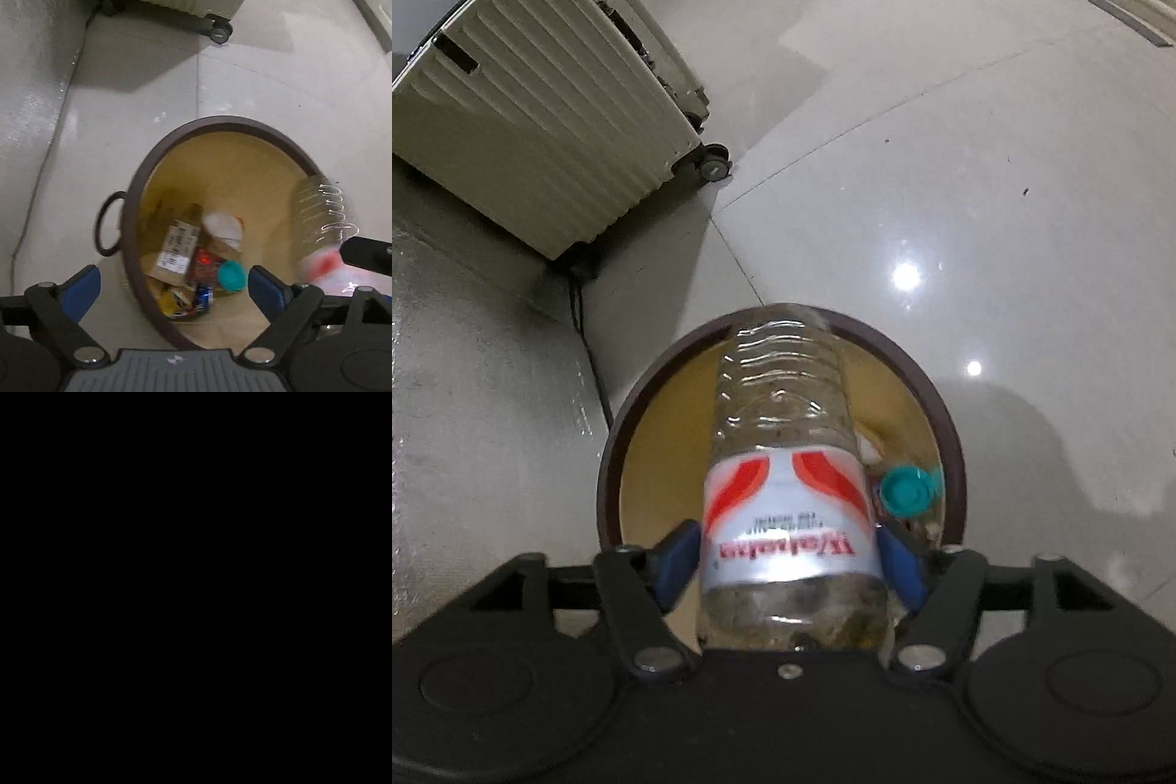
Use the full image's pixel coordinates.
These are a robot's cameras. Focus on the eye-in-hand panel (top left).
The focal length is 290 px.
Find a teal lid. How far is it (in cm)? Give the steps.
Location: (232, 276)
Opposite edges: (218, 283), (244, 270)
Size in pixels = sqrt((244 - 218)^2 + (283 - 270)^2) = 29 px
Real size ≈ 4.5 cm
Distance from the camera = focal length * real size / size in pixels = 290 * 4.5 / 29 = 45.0 cm
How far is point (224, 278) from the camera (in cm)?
42.7
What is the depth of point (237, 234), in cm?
42.0
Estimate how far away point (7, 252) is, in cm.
31.5
